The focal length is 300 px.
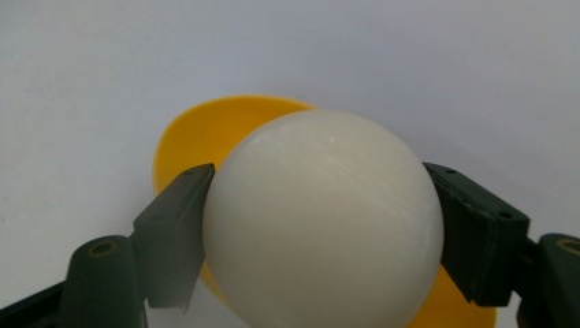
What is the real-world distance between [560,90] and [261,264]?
7.51 inches

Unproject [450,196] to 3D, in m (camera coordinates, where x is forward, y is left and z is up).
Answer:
(0.079, -0.043, -0.009)

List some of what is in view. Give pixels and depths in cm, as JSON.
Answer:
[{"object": "white ball", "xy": [322, 222], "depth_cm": 7.2}, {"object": "bowl", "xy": [205, 137], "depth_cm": 12.5}]

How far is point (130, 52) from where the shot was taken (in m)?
0.202

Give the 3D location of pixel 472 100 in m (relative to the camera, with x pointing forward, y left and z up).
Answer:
(0.167, -0.103, 0.036)

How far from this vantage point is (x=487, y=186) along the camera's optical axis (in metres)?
0.153

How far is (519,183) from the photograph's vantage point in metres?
0.151

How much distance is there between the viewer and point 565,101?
161 mm

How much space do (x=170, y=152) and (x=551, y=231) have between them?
180mm

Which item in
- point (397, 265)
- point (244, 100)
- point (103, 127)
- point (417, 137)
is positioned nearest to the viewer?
point (397, 265)

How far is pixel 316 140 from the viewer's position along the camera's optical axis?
7.8 centimetres

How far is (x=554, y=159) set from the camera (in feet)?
0.502

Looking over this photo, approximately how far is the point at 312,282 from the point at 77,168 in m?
0.174

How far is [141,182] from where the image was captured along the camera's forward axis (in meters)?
0.172

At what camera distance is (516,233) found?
65mm

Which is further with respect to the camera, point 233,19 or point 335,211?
point 233,19

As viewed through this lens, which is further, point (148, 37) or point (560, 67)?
point (148, 37)
